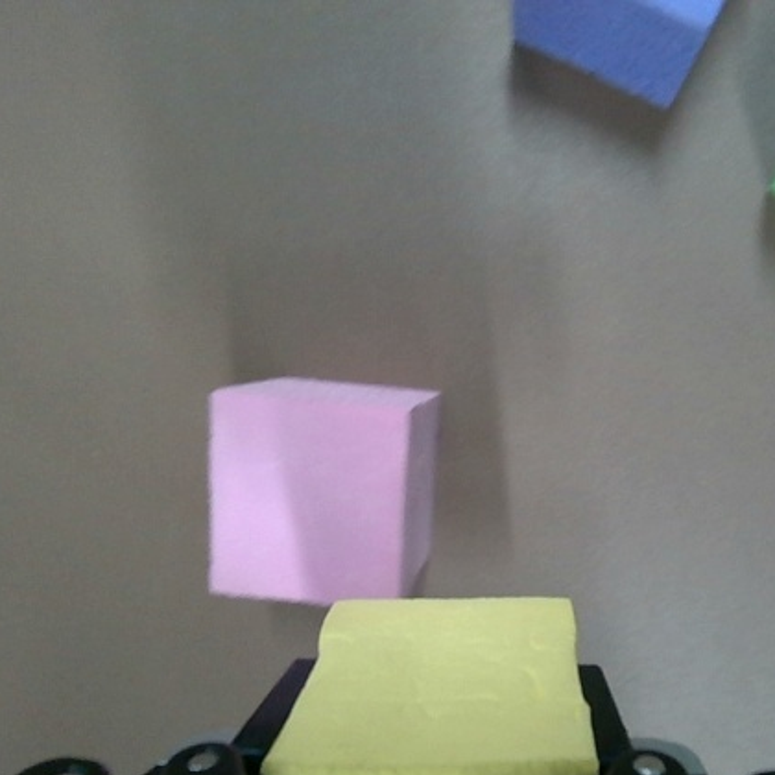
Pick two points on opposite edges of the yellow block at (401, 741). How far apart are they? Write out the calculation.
True size: about 5.6 cm
Opposite edges: (275, 741), (593, 741)
Apparent size = 593 - 275 = 318 px
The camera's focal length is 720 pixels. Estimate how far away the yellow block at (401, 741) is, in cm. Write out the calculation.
Distance from the camera = focal length * true size / apparent size = 720 * 5.6 / 318 = 12.7 cm
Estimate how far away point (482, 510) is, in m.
0.269
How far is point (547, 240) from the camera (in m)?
0.254
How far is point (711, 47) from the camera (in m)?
0.242
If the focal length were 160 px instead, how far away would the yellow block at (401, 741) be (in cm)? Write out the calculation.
Distance from the camera = focal length * true size / apparent size = 160 * 5.6 / 318 = 2.8 cm
